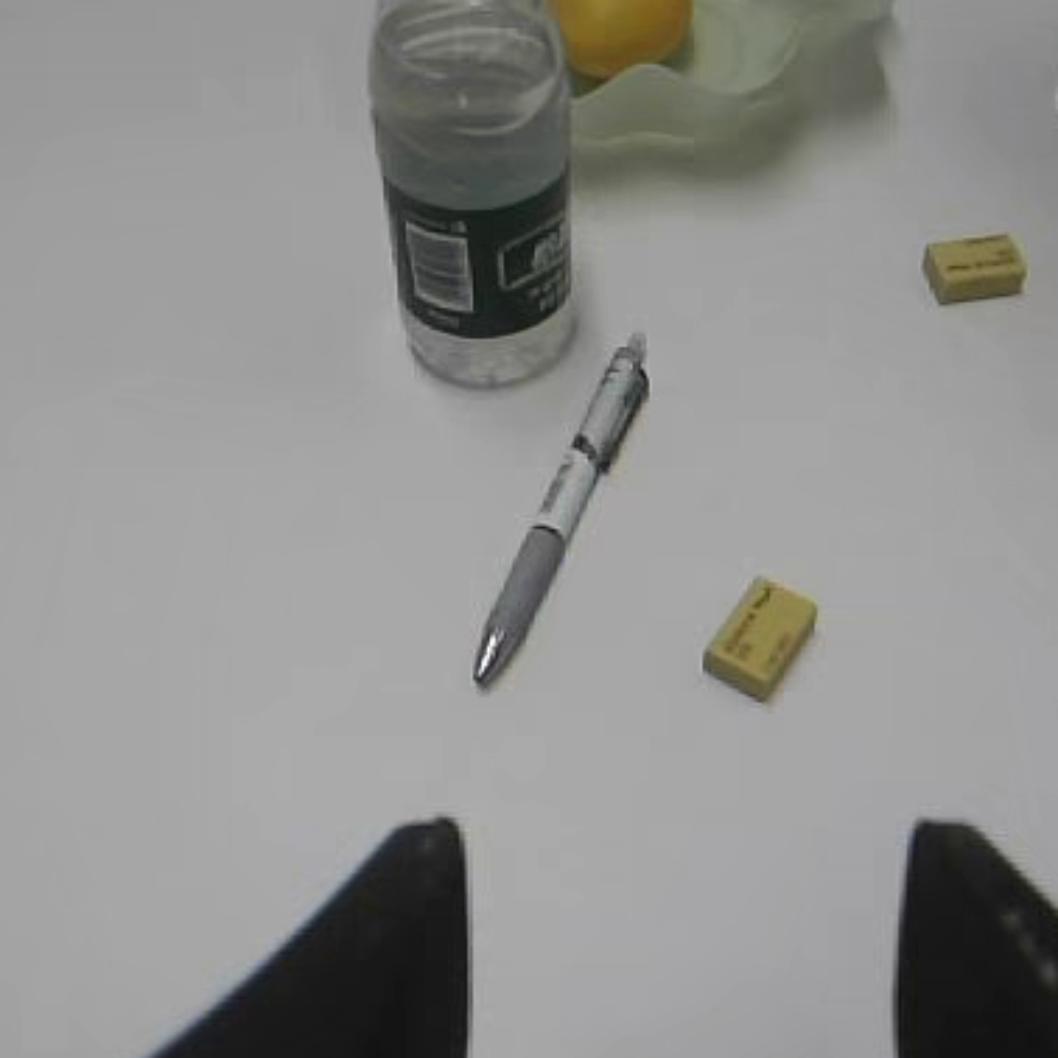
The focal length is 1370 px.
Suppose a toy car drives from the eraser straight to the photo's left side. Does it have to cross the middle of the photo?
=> yes
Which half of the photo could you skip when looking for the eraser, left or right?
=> left
